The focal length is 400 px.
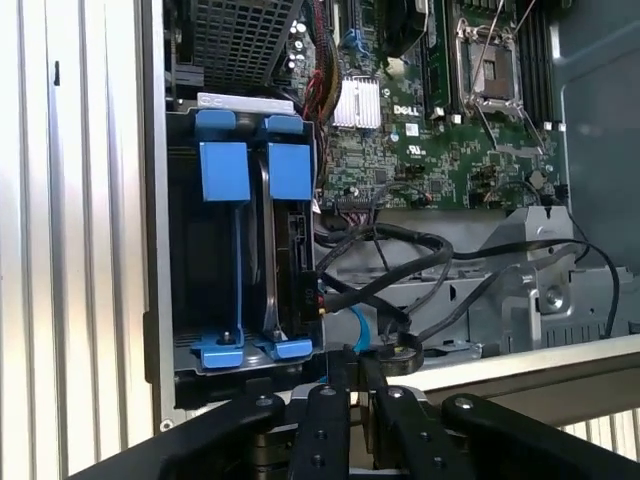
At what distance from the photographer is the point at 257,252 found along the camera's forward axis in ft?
0.66

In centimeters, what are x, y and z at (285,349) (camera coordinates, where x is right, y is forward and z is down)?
(-1.5, 17.4, 4.6)

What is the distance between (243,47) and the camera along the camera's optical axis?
229mm

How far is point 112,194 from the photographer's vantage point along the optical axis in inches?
12.03

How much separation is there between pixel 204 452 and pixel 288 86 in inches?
11.53

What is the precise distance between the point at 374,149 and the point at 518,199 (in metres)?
0.17

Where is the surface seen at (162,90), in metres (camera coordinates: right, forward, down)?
(-0.063, 0.157, -0.062)

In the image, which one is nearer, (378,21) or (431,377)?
(431,377)

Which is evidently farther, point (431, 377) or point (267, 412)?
point (431, 377)

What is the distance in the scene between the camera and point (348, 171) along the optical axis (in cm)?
34.5

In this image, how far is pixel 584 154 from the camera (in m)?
0.41

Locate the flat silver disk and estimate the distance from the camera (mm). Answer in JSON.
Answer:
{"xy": [537, 180], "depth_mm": 414}

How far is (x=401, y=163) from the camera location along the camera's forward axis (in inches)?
14.30

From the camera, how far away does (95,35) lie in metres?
0.31

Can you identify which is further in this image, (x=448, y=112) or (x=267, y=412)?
(x=448, y=112)

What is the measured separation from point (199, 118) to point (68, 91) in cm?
20.5

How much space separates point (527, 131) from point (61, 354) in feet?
1.55

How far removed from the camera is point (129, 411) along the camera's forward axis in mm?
295
